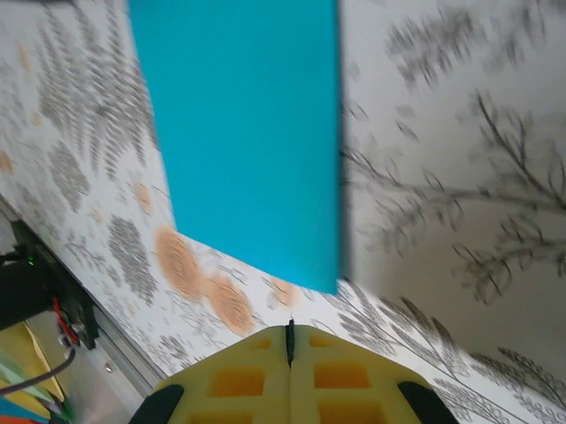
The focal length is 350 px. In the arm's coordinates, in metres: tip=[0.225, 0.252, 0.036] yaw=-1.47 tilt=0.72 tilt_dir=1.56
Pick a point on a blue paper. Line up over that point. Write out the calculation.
Blue paper: at (242, 74)
Spot straight below the gripper: (343, 298)
Error right in the image ≈ -0.039 m
Error up in the image ≈ 0.069 m
Image right, in the arm's axes = (cos(yaw), sin(yaw)) = (cos(-1.47), sin(-1.47)) = (0.101, -0.995)
Image up, in the arm's axes = (-sin(yaw), cos(yaw)) = (0.995, 0.101)
Move = error right × image right + error up × image up = -0.039 × (0.101, -0.995) + 0.069 × (0.995, 0.101) = (0.065, 0.046) m
Target = tip + move = (0.225, 0.252) + (0.065, 0.046) = (0.290, 0.298) m
Length of the move = √(0.065² + 0.046²) = 0.080 m
Lined up to begin with (within 0.02 m)? 0.080 ≥ 0.02, so no
